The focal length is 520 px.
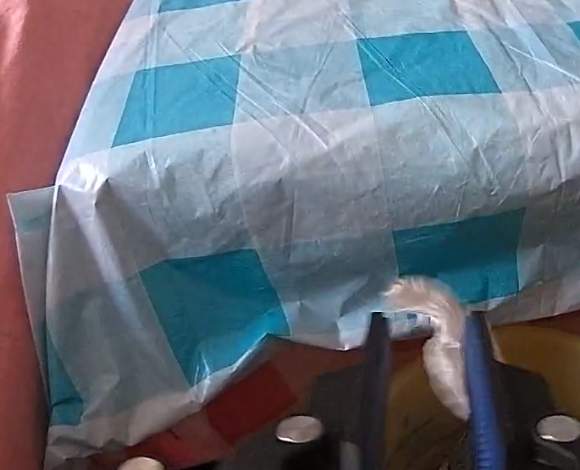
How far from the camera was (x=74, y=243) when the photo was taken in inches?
8.38

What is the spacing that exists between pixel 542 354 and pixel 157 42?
309 mm

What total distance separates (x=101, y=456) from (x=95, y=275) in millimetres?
82

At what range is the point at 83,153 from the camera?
8.52 inches

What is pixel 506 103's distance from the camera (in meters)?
0.189

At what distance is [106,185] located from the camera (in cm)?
20.5

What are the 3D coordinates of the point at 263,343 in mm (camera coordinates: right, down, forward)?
(-13, 47, 224)

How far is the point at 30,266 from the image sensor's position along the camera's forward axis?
0.683ft

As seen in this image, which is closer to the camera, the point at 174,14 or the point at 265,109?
the point at 265,109

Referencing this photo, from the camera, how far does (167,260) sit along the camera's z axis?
22.0cm

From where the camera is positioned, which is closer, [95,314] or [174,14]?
[95,314]

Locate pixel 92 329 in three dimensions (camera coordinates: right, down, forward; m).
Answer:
(-0.088, 0.041, 0.215)

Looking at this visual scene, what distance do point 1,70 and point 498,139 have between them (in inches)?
10.04

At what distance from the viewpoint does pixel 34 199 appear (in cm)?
21.1

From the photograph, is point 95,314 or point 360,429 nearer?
point 360,429

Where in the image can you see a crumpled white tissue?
(441, 351)

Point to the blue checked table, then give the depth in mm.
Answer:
[466, 55], 215 mm

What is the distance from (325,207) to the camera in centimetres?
19.8

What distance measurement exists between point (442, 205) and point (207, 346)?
4.66 inches
